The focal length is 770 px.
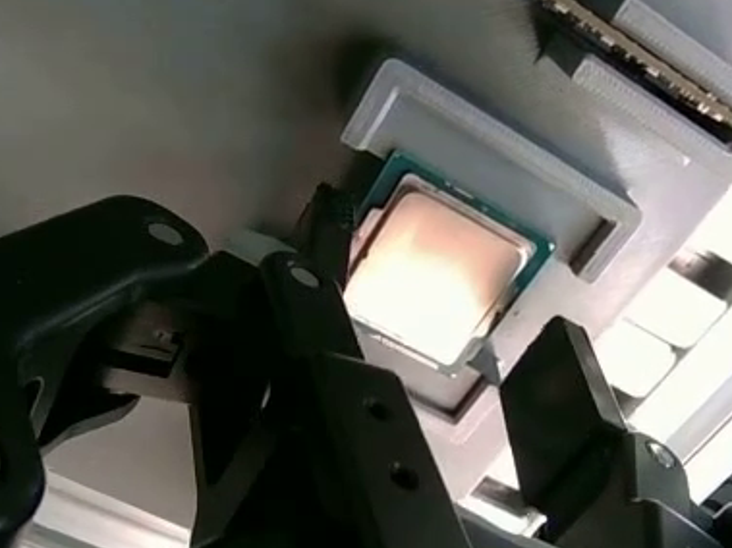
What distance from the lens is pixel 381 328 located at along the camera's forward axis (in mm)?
157

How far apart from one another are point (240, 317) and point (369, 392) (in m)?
0.030

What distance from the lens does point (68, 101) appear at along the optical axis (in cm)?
15.3

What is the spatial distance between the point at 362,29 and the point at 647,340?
98 mm

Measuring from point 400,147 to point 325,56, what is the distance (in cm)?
2.3

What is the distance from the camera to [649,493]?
0.105m

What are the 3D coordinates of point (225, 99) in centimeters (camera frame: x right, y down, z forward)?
(-2.7, -3.3, 15.2)

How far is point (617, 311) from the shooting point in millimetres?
171

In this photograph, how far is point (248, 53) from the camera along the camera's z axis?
14.8 centimetres

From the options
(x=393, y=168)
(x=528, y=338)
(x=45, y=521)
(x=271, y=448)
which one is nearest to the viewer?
(x=271, y=448)

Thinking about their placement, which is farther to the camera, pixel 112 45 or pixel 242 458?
pixel 112 45

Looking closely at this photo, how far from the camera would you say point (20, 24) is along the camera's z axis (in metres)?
0.147

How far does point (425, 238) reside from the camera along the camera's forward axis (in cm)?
14.8

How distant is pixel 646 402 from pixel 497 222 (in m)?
0.075

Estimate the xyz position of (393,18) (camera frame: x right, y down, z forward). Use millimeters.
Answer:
(5, -47, 144)

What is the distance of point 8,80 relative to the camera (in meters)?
0.151

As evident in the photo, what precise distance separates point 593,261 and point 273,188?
0.217 ft

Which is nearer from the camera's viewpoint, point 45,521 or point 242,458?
point 242,458

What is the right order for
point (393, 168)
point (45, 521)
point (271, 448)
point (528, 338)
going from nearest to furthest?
point (271, 448), point (393, 168), point (528, 338), point (45, 521)

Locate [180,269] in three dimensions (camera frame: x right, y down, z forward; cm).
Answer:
(-2.6, -0.1, 10.9)

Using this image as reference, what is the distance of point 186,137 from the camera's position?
0.155 m

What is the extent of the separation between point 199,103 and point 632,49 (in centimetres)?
8.0
